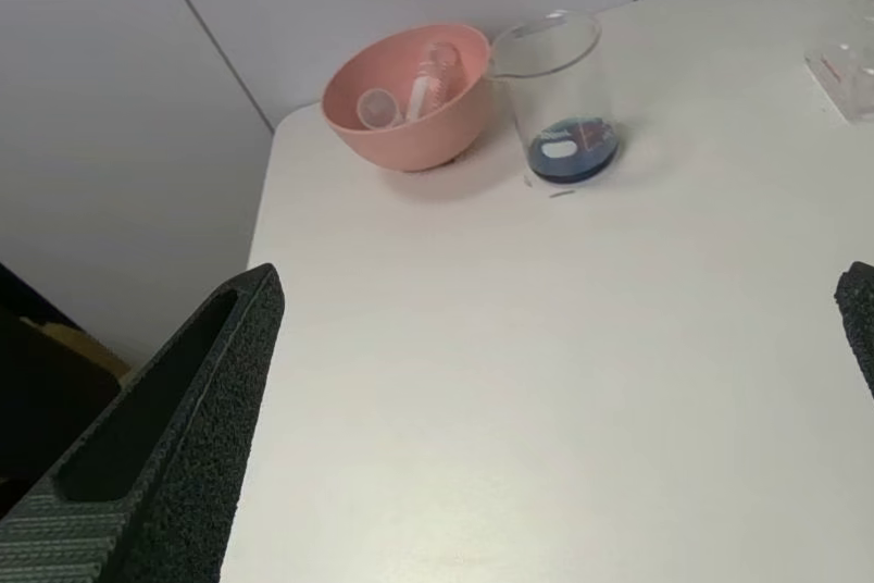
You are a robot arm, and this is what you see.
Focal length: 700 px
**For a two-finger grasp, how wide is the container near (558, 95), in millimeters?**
74 mm, roughly.

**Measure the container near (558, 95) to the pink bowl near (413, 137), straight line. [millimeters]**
The distance is about 115 mm.

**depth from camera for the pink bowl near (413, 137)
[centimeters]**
Roughly 54.2 cm.

